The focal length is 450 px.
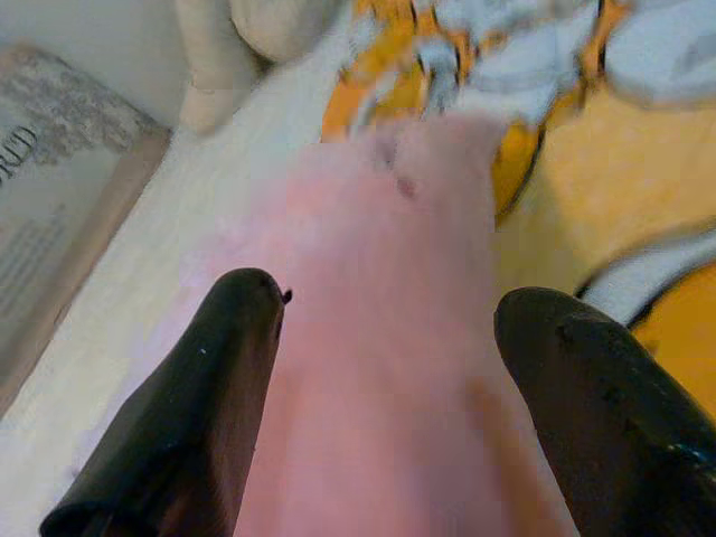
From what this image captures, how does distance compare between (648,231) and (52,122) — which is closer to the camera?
(648,231)

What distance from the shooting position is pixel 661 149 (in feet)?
0.941

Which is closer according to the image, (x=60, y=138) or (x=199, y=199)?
(x=199, y=199)

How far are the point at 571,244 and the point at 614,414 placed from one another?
24.5cm

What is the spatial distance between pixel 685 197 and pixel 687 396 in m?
0.246

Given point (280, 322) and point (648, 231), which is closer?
point (280, 322)

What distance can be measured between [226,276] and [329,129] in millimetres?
591

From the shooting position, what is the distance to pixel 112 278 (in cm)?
97.1

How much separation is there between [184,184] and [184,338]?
1.061 metres

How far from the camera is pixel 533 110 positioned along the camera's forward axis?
39.4cm

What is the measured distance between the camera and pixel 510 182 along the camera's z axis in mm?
356

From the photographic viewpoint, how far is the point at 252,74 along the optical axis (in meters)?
1.095

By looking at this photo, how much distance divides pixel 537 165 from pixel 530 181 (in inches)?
0.66

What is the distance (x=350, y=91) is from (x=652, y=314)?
56.8 centimetres

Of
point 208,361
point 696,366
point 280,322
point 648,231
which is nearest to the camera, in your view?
point 208,361

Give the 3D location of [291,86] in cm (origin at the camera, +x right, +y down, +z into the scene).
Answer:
(-13.8, -37.4, 95.6)

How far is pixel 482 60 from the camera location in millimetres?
499

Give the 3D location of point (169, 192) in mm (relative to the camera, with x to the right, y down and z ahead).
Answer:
(-449, -172, 1090)

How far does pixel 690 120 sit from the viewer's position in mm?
286

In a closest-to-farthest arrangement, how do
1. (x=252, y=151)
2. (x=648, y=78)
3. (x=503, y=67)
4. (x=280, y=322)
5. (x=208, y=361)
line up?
(x=208, y=361), (x=280, y=322), (x=648, y=78), (x=503, y=67), (x=252, y=151)

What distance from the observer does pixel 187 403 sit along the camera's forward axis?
62 mm

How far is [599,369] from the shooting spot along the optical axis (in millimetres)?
70

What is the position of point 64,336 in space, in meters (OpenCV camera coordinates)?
(-0.608, 0.148, 0.945)
